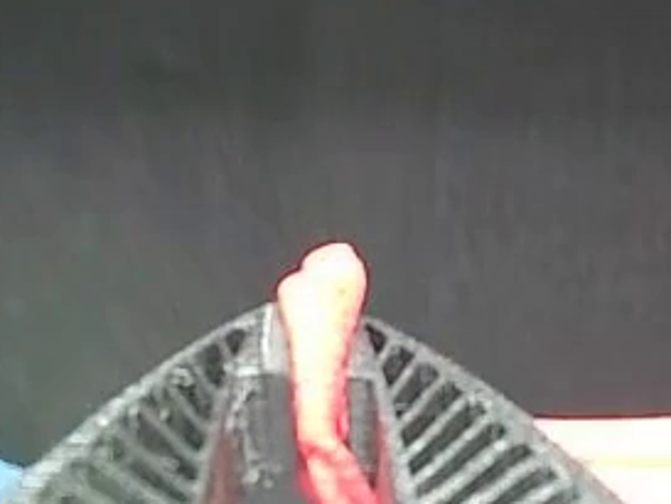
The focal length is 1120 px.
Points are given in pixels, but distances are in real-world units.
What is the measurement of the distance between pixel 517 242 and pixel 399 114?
0.044 m

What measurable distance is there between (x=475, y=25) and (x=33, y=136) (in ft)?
0.388

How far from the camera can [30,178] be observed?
0.293 metres

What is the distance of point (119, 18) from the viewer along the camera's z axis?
29.8cm

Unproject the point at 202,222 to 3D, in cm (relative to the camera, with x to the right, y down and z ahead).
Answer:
(-3.3, -0.8, 28.4)

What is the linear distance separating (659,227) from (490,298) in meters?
0.046

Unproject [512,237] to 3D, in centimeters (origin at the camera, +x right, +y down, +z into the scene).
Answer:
(4.4, -0.4, 27.7)

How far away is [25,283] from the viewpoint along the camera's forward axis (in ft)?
0.949

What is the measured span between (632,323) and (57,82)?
16.0 cm

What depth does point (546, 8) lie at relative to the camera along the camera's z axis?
0.286m

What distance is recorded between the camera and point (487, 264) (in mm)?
276

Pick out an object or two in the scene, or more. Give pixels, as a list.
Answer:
- red shirt (318, 377)

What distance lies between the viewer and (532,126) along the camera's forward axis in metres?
0.281

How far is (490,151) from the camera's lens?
0.921ft

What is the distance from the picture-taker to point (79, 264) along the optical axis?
288mm
